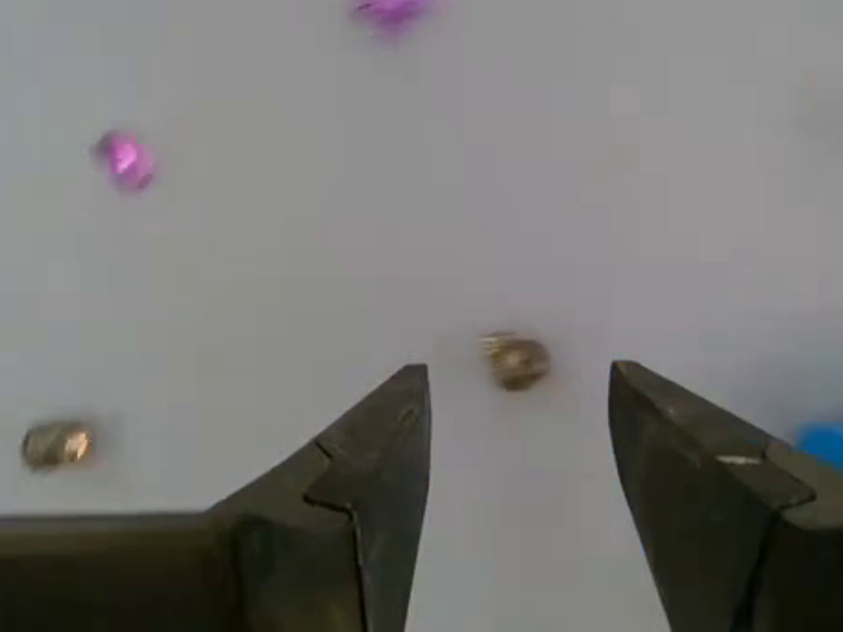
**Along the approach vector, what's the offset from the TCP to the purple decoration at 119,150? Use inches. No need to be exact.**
6 inches

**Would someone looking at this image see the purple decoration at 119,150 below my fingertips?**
No

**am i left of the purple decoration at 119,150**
No

